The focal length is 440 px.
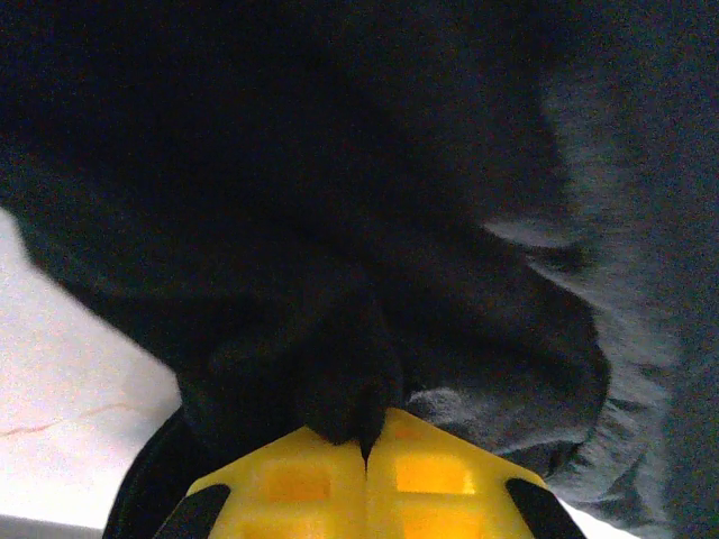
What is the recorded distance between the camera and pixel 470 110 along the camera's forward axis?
0.249 ft

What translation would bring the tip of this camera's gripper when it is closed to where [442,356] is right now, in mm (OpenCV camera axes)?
(18, -14, 12)

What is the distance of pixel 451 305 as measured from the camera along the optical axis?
101mm

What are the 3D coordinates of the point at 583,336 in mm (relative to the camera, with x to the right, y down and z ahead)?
(64, 19, 125)

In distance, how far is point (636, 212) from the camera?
10.4 cm

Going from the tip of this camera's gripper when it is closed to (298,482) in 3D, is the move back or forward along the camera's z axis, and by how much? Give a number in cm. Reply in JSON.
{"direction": "back", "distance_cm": 2.2}

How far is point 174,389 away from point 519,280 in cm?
8.3

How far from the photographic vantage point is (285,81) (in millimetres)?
68

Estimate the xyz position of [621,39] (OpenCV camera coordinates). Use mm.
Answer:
(47, -41, 79)

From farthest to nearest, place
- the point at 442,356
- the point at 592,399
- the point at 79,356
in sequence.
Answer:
1. the point at 592,399
2. the point at 442,356
3. the point at 79,356

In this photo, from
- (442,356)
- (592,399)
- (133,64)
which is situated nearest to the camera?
(133,64)

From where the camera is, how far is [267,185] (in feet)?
0.245

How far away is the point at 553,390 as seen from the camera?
0.420 feet

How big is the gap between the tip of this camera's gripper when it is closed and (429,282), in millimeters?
35

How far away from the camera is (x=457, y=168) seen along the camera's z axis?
82 millimetres

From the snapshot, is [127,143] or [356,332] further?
[356,332]

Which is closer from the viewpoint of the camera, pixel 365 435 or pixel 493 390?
pixel 365 435

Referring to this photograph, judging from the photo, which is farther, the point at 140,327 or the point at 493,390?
the point at 493,390

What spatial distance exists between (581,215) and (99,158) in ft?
0.316

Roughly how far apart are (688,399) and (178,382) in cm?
16.0

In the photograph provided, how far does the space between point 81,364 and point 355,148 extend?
0.067 m

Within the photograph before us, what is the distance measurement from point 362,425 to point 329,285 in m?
0.026

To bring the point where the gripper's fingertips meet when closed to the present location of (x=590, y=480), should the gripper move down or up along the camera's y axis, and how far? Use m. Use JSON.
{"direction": "down", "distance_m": 0.042}

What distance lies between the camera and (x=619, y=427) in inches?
6.01

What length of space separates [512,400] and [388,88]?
9.1 centimetres

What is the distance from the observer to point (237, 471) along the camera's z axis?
0.067 m

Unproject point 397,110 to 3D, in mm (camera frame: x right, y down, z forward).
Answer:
(6, -26, 73)
